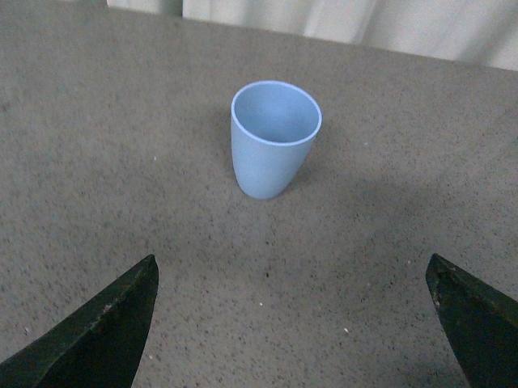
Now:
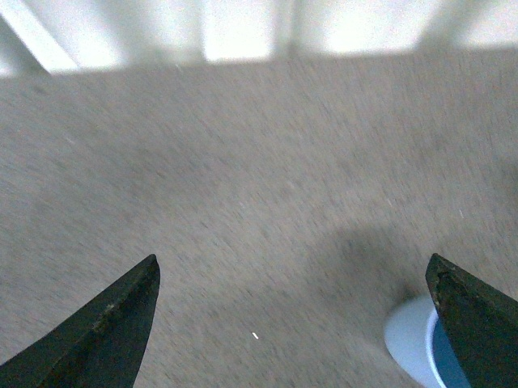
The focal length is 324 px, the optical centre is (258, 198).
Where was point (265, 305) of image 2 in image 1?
[353, 183]
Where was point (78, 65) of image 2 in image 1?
[212, 15]
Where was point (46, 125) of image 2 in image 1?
[183, 45]
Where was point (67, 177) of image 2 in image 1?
[197, 77]
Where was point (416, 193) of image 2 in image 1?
[470, 140]
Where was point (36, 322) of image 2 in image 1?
[165, 158]
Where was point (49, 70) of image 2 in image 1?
[188, 15]
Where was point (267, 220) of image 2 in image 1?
[354, 132]
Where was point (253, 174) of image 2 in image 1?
[343, 104]
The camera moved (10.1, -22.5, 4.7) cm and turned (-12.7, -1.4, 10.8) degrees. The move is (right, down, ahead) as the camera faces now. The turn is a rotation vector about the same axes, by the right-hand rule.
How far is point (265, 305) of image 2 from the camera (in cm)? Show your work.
In image 1: (353, 183)
Lens distortion: small
Corrected for the turn = (353, 183) rotated by (12.7, 1.4, -10.8) degrees = (354, 89)
Parallax in y = 89 - 305 = -216 px
Pixels from centre = 89 - 198 = -109 px
Depth = (focal length * move down - pixels from centre * move ahead) / parallax = (324 * (-22.5) - (-109) * 4.7) / (-216) = (-7290 - (-512.3)) / (-216) = -6777.7 / (-216) = 31.4 cm
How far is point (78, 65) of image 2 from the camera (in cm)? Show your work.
In image 1: (212, 15)
Lens distortion: small
Corrected for the turn = (212, 15) rotated by (12.7, 1.4, -10.8) degrees = (167, -79)
Parallax in y = -79 - 65 = -144 px
Pixels from centre = -79 - 198 = -277 px
Depth = (focal length * move down - pixels from centre * move ahead) / parallax = (324 * (-22.5) - (-277) * 4.7) / (-144) = (-7290 - (-1301.9)) / (-144) = -5988.1 / (-144) = 41.6 cm
